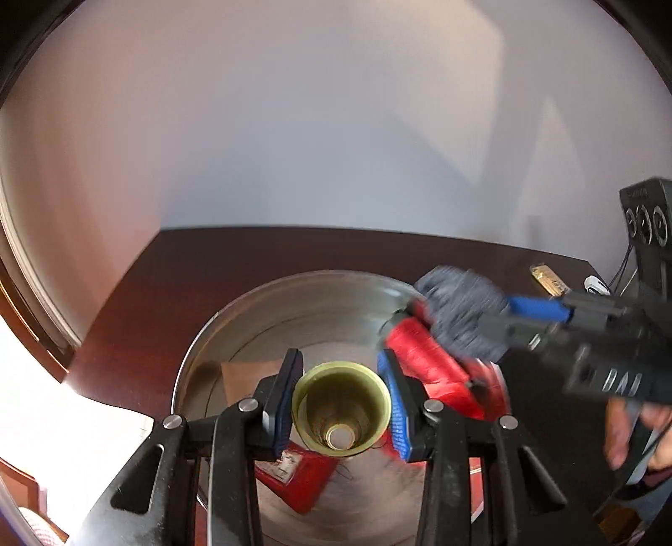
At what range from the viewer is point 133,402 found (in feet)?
0.647

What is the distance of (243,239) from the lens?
439mm

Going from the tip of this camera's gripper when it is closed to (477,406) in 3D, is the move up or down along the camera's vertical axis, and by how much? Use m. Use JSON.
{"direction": "down", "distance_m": 0.060}

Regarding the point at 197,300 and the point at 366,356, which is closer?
the point at 366,356

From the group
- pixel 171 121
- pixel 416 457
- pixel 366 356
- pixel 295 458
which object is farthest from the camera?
pixel 171 121

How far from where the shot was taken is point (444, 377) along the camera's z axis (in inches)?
7.82

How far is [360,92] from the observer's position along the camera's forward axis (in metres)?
0.312

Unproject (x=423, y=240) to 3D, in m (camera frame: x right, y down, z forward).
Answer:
(0.168, -0.092, 0.471)

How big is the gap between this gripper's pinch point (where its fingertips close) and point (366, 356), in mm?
135

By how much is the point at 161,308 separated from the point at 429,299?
334 millimetres

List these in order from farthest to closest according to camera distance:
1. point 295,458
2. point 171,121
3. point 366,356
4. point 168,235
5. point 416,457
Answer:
point 168,235 > point 171,121 > point 366,356 > point 295,458 > point 416,457

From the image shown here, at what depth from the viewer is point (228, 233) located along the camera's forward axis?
454mm

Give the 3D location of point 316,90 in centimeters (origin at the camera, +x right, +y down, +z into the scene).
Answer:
(-3.0, -30.1, 31.1)

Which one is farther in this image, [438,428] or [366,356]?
[366,356]

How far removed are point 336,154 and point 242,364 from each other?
0.341 m

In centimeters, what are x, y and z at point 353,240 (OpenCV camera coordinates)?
(3.1, -8.4, 45.2)

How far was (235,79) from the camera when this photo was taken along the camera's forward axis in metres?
0.285

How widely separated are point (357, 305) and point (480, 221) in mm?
371

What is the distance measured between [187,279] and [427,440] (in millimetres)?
388

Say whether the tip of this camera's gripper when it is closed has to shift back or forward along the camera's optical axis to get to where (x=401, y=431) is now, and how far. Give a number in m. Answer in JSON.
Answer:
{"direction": "back", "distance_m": 0.055}

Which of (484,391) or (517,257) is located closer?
(484,391)

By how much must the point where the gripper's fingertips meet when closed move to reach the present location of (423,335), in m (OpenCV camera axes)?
(0.082, 0.009, 0.100)

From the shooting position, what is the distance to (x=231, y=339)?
0.225 metres

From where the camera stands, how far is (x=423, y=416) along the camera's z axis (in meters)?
0.074

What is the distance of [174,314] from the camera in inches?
11.70

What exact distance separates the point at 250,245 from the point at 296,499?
38.1cm
